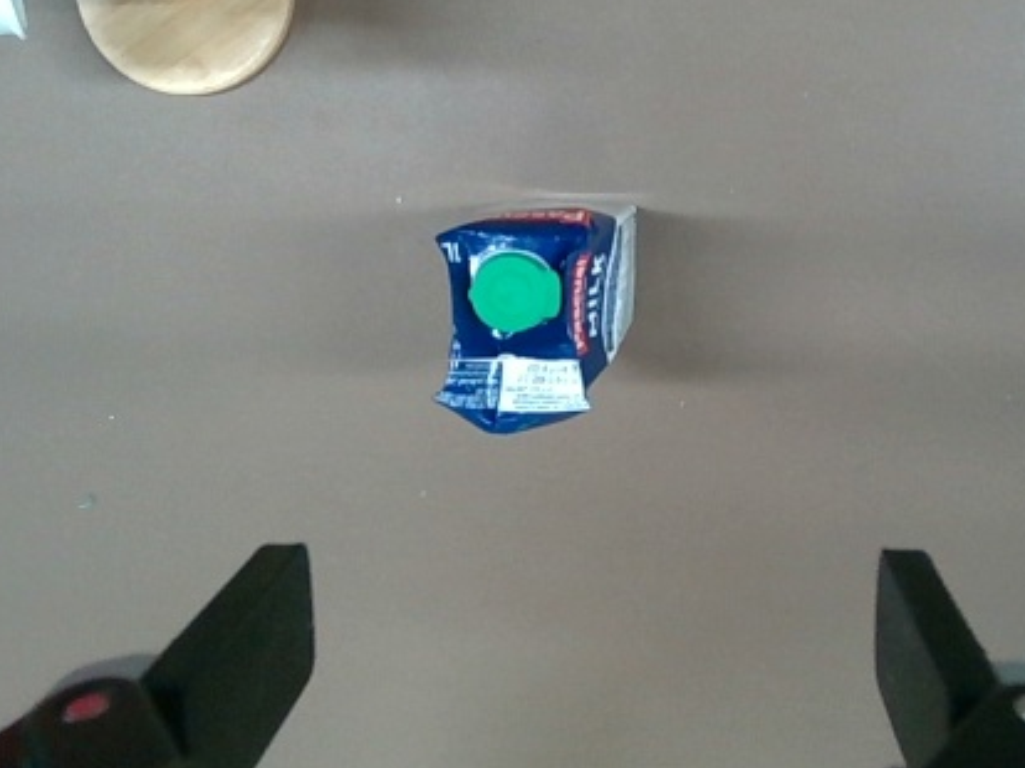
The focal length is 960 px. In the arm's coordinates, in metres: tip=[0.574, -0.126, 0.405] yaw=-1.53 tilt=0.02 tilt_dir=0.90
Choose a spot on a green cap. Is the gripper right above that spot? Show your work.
Green cap: pixel (516, 293)
Going straight down, the gripper lands at: (648, 297)
Gap right in the picture ≈ -0.040 m
Gap up in the picture ≈ 0.033 m
Picture right, in the arm's axes = (cos(yaw), sin(yaw)) = (cos(-1.53), sin(-1.53)) = (0.041, -0.999)
Picture up, in the arm's axes = (-sin(yaw), cos(yaw)) = (0.999, 0.041)
Move = gap right × picture right + gap up × picture up = -0.040 × (0.041, -0.999) + 0.033 × (0.999, 0.041) = (0.031, 0.041) m
New position = tip + move = (0.574, -0.126) + (0.031, 0.041) = (0.605, -0.085) m
Distance to move = √(0.031² + 0.041²) = 0.051 m
Lined up (within 0.02 m)? 0.051 ≥ 0.02, so no
